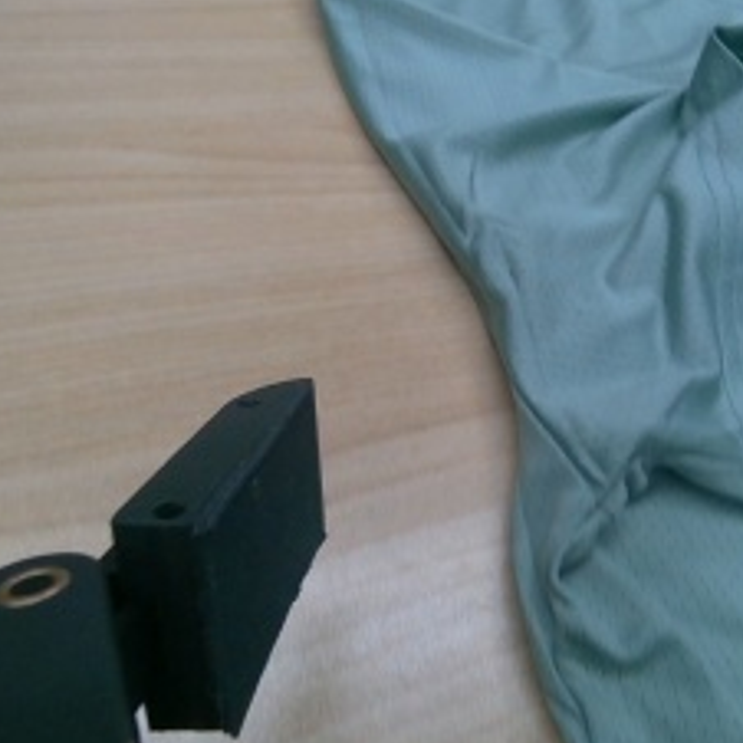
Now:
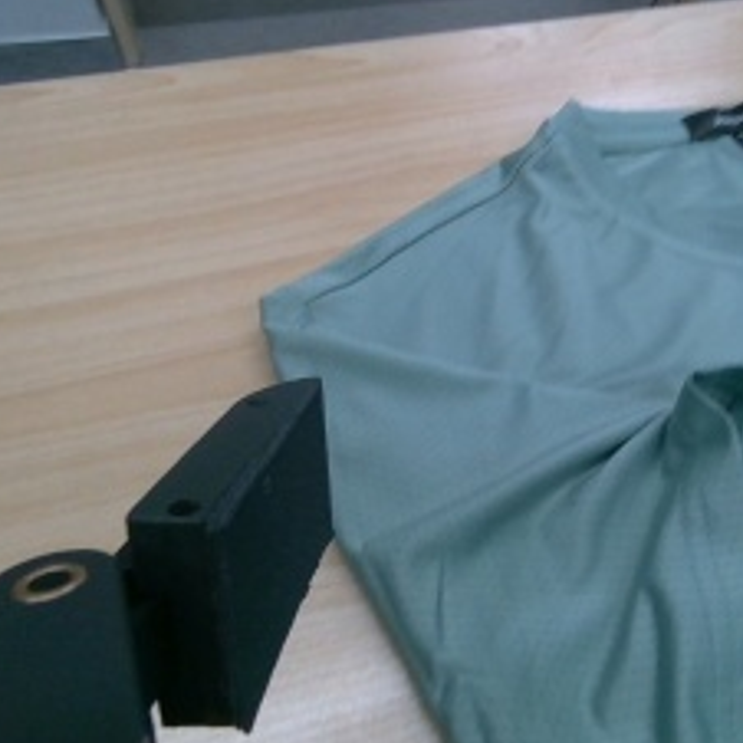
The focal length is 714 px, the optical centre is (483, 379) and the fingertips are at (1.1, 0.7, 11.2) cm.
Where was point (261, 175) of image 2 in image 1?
out of view
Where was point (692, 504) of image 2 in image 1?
[705, 135]
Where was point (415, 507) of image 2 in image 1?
[450, 119]
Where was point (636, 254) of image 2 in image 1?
out of view
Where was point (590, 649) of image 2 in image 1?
[606, 241]
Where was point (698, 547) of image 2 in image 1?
[710, 164]
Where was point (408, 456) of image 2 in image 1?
[444, 89]
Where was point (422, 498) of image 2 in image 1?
[456, 114]
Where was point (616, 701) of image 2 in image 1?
[628, 277]
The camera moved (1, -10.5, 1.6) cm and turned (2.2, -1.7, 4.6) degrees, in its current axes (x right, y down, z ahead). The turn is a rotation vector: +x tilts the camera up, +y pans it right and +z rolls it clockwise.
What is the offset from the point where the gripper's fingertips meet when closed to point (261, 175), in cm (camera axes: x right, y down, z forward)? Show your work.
Match in image 1: out of view, so can't triangulate
Depth ≈ 28.3 cm
Right of the camera = (x - centre x) × depth / focal length = (261 - 483) × 28.3 / 714 = -8.8 cm
Down from the camera = (y - centre y) × depth / focal length = (175 - 379) × 28.3 / 714 = -8.1 cm
Offset = (right, down, depth) - fingertips = (-8.8, -8.1, 28.3) - (1.1, 0.7, 11.2) = (-9.9, -8.8, 17.1) cm
Between the fingers? no
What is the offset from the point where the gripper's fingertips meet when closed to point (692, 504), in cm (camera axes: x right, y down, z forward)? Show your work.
Match in image 1: (705, 135)
Lens distortion: small
With the camera's turn undone = (705, 135) rotated by (-2.2, 1.7, -4.6) degrees = (706, 145)
Parallax in y = 145 - 504 = -359 px
Pixels from centre = 145 - 379 = -234 px
Depth = (focal length × move down - pixels from centre × move ahead) / parallax = (714 × (-10.5) - (-234) × 1.6) / (-359) = (-7497 - (-374.4)) / (-359) = -7122.6 / (-359) = 19.8 cm
Right of the camera = (x - centre x) × depth / focal length = (692 - 483) × 19.8 / 714 = 5.8 cm
Down from the camera = (y - centre y) × depth / focal length = (504 - 379) × 19.8 / 714 = 3.5 cm
Offset = (right, down, depth) - fingertips = (5.8, 3.5, 19.8) - (1.1, 0.7, 11.2) = (4.7, 2.8, 8.6) cm
Between the fingers? no
